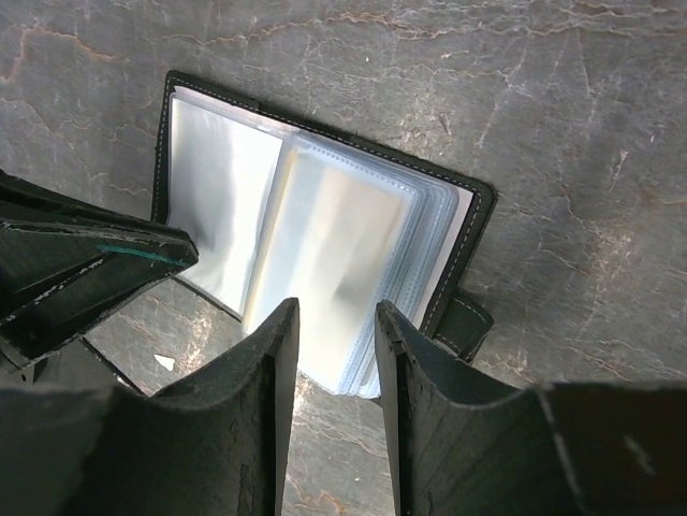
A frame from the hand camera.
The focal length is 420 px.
Of pixel x=458, y=60 and pixel x=253, y=307, which sits deeper in the scene? -> pixel x=253, y=307
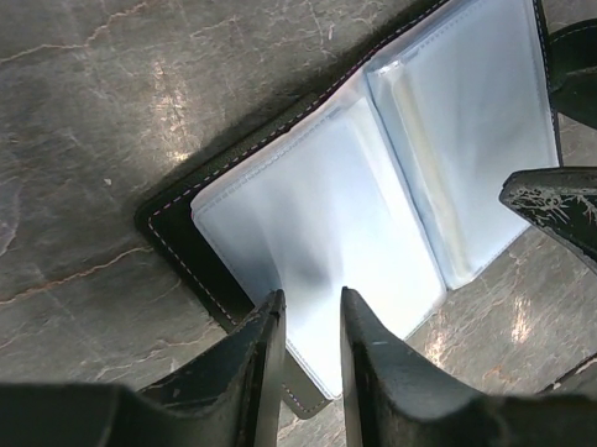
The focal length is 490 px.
Of pixel x=51, y=335 and pixel x=451, y=63, which sits deeper in the scene? -> pixel x=451, y=63
